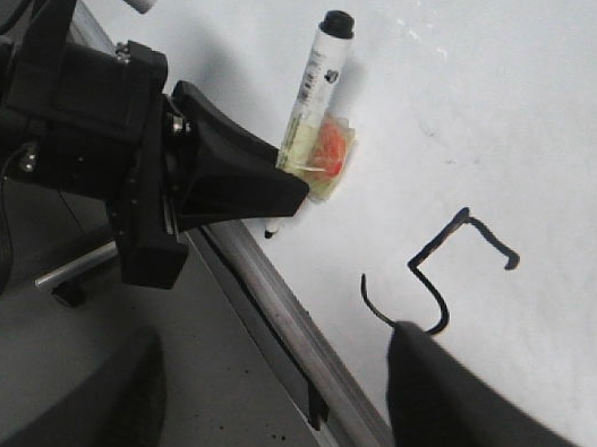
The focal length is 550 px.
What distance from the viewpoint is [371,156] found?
0.278m

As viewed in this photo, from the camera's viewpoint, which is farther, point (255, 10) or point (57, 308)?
point (57, 308)

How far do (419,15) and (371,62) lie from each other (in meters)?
0.031

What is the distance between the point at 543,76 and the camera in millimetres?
226

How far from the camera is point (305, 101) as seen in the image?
27.5cm

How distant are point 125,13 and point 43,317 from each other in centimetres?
111.5

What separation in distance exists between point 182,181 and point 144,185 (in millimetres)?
25

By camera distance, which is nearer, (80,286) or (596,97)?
(596,97)

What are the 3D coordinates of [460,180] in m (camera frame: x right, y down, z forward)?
(0.071, -0.019, 0.248)

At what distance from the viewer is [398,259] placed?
26.7 cm

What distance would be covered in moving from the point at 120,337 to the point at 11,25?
114.0 cm

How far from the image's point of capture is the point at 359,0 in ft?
0.931

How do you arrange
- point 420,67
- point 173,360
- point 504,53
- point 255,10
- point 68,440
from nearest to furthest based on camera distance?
point 68,440 < point 504,53 < point 420,67 < point 255,10 < point 173,360

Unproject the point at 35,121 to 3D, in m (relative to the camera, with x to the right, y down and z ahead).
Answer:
(-0.103, -0.040, 0.215)

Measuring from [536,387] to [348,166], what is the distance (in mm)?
131

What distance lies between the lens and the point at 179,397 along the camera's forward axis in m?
1.145

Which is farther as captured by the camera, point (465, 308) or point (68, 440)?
point (465, 308)

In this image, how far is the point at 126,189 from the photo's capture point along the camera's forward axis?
0.237 metres

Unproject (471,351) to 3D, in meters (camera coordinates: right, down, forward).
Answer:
(0.075, 0.055, 0.244)

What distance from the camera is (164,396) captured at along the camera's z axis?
11.1cm

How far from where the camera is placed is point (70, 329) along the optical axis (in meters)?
1.325

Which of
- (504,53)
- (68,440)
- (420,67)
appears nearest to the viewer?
(68,440)
